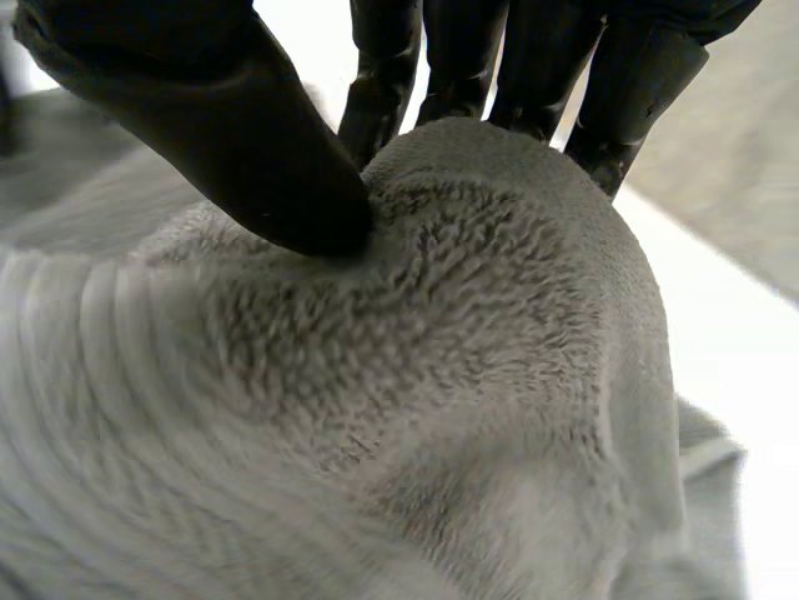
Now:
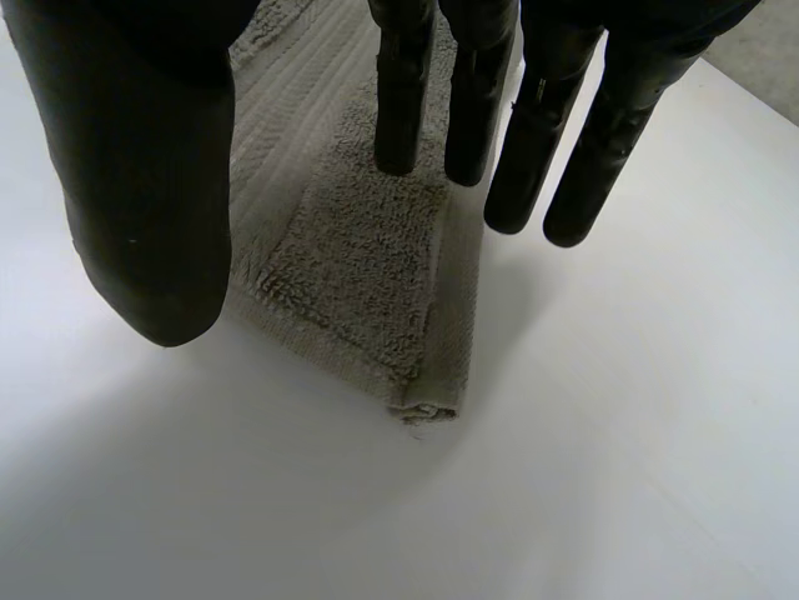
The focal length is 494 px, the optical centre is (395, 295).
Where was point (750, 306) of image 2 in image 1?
out of view
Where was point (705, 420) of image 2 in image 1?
out of view
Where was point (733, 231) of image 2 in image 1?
out of view
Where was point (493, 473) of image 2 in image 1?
out of view
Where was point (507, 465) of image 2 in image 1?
out of view
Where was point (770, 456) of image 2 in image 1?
out of view
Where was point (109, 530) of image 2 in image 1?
out of view
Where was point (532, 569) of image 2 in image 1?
out of view
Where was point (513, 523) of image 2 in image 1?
out of view
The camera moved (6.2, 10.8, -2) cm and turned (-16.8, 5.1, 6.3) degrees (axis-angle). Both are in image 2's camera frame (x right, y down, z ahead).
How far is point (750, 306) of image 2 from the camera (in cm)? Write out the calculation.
Same point in image 1: out of view, so can't triangulate
Depth ≈ 33.9 cm
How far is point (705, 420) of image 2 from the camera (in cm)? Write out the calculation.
Same point in image 1: out of view, so can't triangulate
Depth ≈ 29.1 cm
